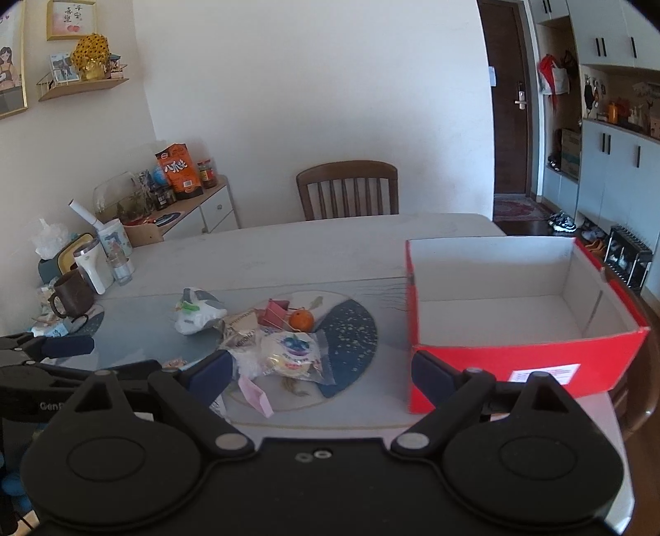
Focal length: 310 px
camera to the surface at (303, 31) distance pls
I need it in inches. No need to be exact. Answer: 37 inches.
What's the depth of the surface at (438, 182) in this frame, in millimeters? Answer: 1232 millimeters.
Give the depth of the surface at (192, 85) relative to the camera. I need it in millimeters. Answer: 1070 millimeters.
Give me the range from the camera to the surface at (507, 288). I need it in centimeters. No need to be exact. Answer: 39 centimeters.
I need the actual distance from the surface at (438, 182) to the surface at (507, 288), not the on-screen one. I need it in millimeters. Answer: 985 millimeters.
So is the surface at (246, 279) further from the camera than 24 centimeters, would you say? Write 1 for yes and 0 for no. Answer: 1
